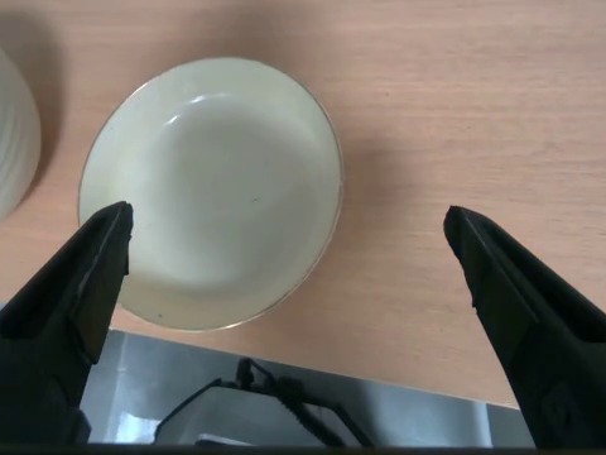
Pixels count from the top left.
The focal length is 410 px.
Which would the camera see as farther away: the point at x=486, y=367 or the point at x=349, y=96?

point at x=349, y=96

the depth at the point at x=523, y=145? (in centimeters) A rough figure will do. Digits only.

21

Guess how far the point at x=505, y=77 is from the lens. (in centimeters) A rough figure will do. Digits only.

22

Compare the depth of the point at x=427, y=145 and the point at x=469, y=362. Which is farther?

point at x=427, y=145

what depth is the point at x=279, y=135 at
(in centimeters) A rough figure will do. Digits only.

23

